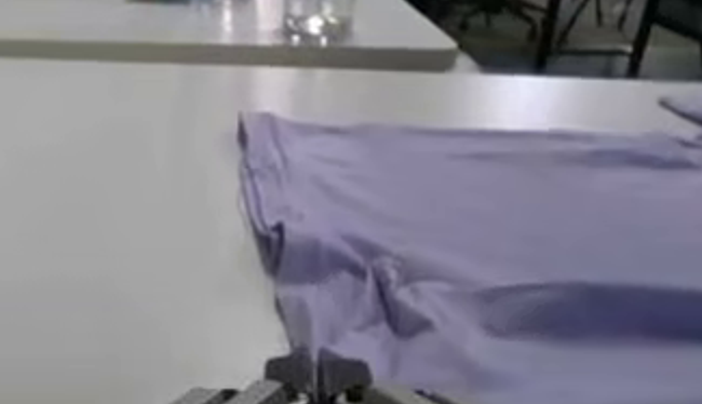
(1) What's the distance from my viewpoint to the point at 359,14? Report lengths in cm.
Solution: 75.3 centimeters.
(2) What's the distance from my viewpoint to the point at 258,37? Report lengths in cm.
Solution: 63.9 centimeters.
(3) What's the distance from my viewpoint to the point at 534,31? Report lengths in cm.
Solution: 382.3 centimeters.
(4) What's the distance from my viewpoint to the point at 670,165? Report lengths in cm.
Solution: 44.4 centimeters.
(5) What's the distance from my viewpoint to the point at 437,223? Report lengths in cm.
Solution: 36.2 centimeters.
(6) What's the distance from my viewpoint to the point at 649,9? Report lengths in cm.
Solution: 318.9 centimeters.
